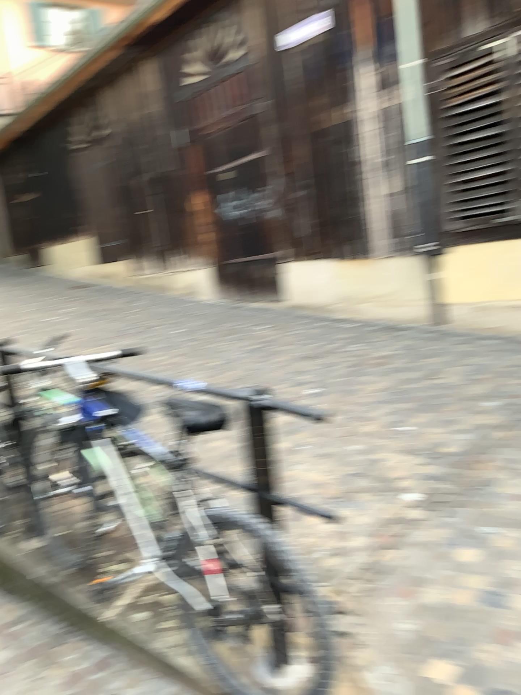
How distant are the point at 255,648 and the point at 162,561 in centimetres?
42

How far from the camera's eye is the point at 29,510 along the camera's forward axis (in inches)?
110

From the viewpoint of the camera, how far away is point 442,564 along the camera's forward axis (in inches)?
96.0

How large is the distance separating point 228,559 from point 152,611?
0.37m

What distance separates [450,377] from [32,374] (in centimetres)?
339

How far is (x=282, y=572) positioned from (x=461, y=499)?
1.38 meters

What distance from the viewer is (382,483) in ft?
10.4

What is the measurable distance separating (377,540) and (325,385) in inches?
90.4

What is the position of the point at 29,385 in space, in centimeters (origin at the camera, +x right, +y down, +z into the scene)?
(-108, 19, 269)

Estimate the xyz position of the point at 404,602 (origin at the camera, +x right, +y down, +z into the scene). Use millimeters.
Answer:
(551, 992, 2238)

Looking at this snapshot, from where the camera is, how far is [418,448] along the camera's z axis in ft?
11.6

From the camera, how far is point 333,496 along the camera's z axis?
308 cm

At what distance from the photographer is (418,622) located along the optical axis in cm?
213

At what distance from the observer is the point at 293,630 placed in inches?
76.7

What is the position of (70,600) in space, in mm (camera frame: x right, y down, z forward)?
(-798, 1063, 2424)

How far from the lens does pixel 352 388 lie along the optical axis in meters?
4.76

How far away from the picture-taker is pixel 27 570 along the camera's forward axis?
2697mm
